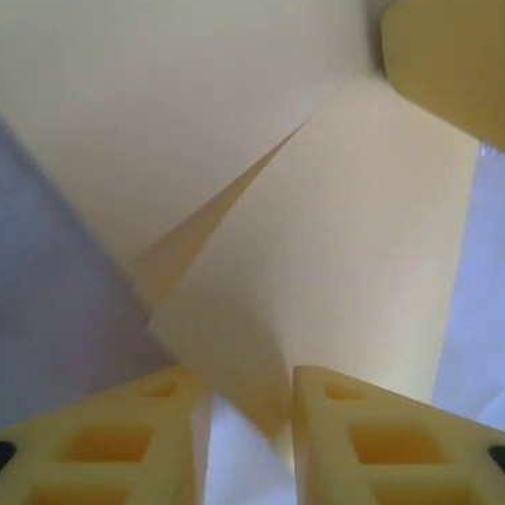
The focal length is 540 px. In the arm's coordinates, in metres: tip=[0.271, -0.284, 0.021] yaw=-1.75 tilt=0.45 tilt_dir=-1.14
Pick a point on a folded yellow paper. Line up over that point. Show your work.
Folded yellow paper: pixel (162, 66)
Where the gripper would land: (238, 369)
Gap right in the image ≈ -0.012 m
Gap up in the image ≈ 0.055 m
Image right, in the arm's axes = (cos(yaw), sin(yaw)) = (cos(-1.75), sin(-1.75)) = (-0.178, -0.984)
Image up, in the arm's axes = (-sin(yaw), cos(yaw)) = (0.984, -0.178)
Move = gap right × image right + gap up × image up = -0.012 × (-0.178, -0.984) + 0.055 × (0.984, -0.178) = (0.056, 0.002) m
Target = tip + move = (0.271, -0.284) + (0.056, 0.002) = (0.327, -0.282) m
Distance to move = √(0.056² + 0.002²) = 0.056 m
Lined up before the move (within 0.02 m)? 0.056 ≥ 0.02, so no
